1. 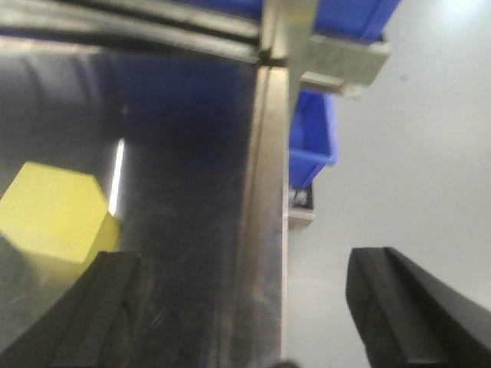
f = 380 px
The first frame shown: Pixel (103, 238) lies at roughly 339 millimeters from the camera.
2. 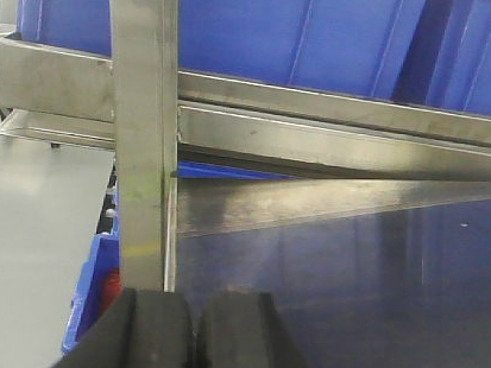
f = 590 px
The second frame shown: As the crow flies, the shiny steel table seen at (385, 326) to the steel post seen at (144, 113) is 320 millimeters.
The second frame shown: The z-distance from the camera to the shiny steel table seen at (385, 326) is 371 millimeters.
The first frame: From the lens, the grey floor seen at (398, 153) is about 1412 millimeters away.
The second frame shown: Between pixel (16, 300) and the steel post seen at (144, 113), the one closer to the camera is the steel post seen at (144, 113).
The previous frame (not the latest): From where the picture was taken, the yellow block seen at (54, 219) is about 295 millimeters away.
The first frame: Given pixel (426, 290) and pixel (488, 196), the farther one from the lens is pixel (488, 196).
